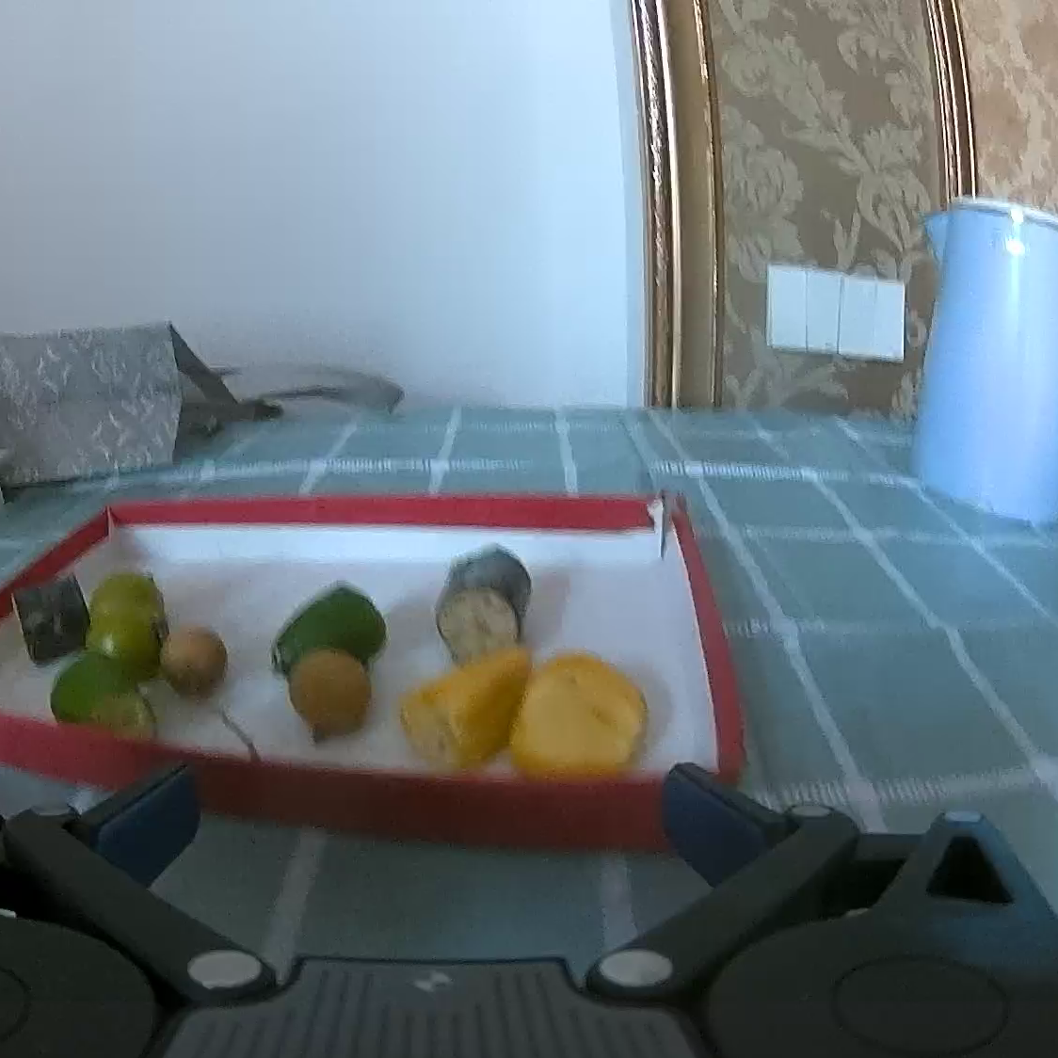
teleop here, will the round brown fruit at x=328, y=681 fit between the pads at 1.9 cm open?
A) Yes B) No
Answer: B) No
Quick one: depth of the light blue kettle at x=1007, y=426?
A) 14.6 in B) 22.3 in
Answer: A) 14.6 in
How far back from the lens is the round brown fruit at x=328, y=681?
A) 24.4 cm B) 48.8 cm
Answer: A) 24.4 cm
